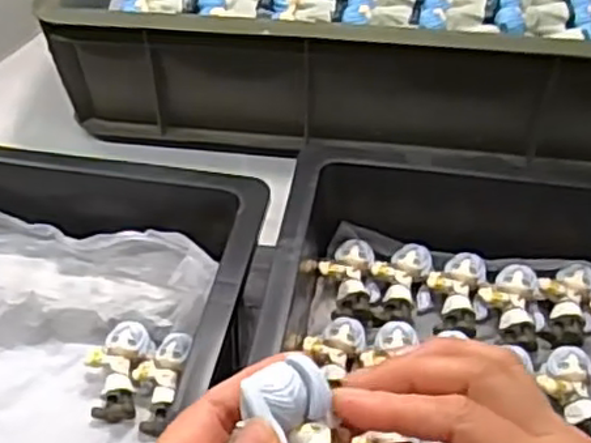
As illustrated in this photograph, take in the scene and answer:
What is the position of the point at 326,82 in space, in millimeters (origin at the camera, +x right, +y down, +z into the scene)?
(23, -103, 609)

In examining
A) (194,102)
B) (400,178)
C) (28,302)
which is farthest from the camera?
(194,102)

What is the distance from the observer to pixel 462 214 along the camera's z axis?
0.576 meters

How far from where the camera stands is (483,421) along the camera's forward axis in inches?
10.25

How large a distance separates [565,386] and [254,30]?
0.312 metres

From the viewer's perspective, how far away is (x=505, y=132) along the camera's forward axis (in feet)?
2.003

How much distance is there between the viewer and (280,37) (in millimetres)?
570

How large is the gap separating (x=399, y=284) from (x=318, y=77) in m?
0.175

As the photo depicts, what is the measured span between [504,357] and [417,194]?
0.983 ft

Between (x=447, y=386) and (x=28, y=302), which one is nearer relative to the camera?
(x=447, y=386)

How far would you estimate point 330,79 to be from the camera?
606 mm

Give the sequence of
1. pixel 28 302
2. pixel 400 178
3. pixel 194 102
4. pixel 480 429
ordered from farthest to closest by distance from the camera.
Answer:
1. pixel 194 102
2. pixel 400 178
3. pixel 28 302
4. pixel 480 429

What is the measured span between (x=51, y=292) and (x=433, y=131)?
0.310 meters

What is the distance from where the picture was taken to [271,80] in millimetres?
605

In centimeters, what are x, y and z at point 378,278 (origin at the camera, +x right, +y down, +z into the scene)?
(5.5, 3.9, 53.5)

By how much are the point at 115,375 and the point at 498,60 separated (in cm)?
33.9

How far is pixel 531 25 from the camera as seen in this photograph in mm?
640

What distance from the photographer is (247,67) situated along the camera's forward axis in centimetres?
60.3

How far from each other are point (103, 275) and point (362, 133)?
238mm

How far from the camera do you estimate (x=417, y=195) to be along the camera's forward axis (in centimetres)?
58.3

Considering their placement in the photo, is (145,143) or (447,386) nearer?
(447,386)

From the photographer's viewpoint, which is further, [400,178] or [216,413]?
[400,178]

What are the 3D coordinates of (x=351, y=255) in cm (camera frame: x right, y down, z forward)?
(3.7, 2.3, 53.9)
